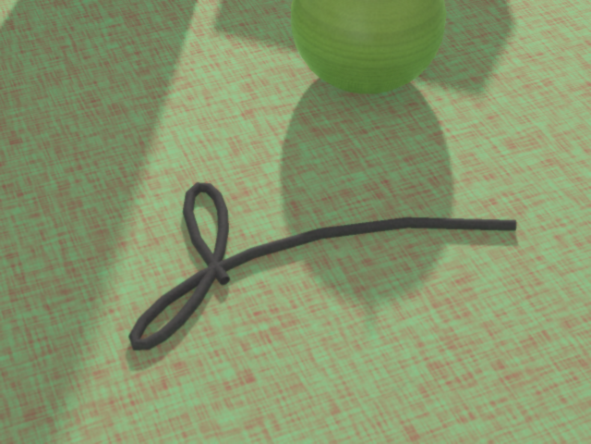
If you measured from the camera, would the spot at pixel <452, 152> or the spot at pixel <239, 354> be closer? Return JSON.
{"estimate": "spot at pixel <239, 354>"}

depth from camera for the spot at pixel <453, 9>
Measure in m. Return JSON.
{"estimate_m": 0.591}

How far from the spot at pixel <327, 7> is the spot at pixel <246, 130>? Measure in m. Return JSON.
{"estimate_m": 0.067}

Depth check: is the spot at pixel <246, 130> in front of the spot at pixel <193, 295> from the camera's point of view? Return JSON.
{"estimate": false}

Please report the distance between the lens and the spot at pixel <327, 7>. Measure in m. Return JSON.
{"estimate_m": 0.493}

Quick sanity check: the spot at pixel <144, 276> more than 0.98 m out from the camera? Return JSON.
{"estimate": false}

